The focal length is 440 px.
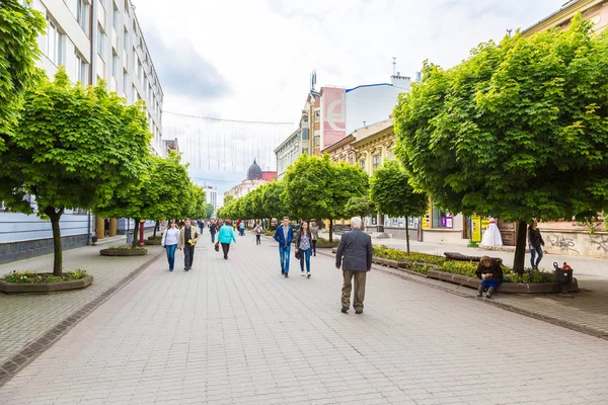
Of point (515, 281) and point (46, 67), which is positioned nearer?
point (515, 281)

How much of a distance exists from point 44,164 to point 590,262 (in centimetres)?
1871

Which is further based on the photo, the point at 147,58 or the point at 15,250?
the point at 147,58

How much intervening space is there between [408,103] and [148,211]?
47.3 ft

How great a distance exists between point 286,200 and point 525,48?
67.7ft

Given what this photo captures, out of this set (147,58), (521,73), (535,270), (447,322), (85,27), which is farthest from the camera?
(147,58)

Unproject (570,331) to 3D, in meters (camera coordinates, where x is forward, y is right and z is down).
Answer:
(6.71, 4.08, 1.98)

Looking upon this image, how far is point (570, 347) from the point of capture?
5.81 metres

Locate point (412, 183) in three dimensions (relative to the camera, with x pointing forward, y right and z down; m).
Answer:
(11.68, 2.91, -0.50)

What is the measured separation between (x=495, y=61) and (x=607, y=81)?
2216 mm

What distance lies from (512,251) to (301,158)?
13.4 m

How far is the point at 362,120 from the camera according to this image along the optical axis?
212ft

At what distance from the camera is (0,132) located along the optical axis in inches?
191

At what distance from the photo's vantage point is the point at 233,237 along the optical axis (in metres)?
19.5

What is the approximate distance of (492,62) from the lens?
9594 millimetres

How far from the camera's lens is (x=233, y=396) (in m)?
4.10

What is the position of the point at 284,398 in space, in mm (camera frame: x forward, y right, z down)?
(4043, -183, 1814)

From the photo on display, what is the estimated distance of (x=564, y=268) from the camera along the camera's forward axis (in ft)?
32.0

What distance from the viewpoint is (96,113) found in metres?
9.95

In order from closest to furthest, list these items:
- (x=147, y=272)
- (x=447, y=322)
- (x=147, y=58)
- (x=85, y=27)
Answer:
(x=447, y=322) < (x=147, y=272) < (x=85, y=27) < (x=147, y=58)

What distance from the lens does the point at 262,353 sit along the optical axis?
5.42m

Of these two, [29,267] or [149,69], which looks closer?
[29,267]

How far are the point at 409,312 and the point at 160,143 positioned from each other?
195 feet
